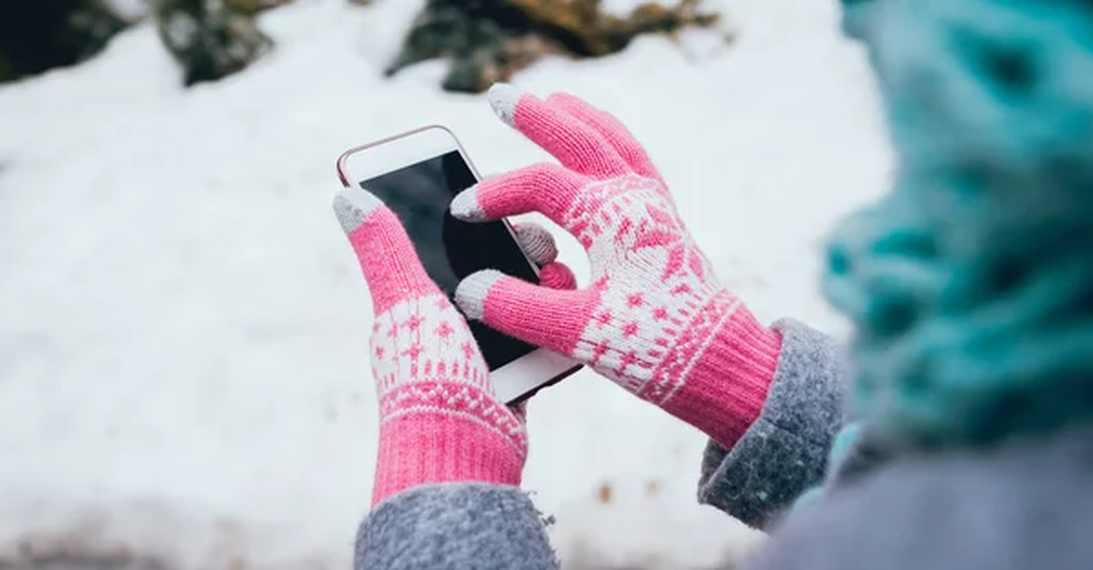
**How far do you reckon the point at x=24, y=332 is from the glove cuff at x=445, y=439?
A: 685 millimetres
B: 328 millimetres**
B

**So which is further, the glove cuff at x=445, y=439 or the smartphone?
A: the glove cuff
B: the smartphone**
B

**Does the gray wool coat sleeve at x=782, y=432 sit beyond the 690 millimetres mark from the camera?
A: Yes
B: No**
B

